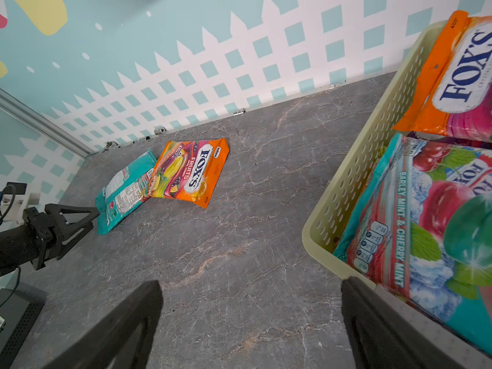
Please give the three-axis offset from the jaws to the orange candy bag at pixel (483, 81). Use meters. 0.213 right, then 0.078 up, then 0.146 forward
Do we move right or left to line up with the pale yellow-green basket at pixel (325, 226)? right
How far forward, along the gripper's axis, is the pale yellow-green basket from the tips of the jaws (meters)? 0.101
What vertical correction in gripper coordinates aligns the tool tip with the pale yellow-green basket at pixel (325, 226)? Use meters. 0.042 down
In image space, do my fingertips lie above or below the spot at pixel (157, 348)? above
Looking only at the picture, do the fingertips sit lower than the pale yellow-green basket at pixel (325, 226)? yes
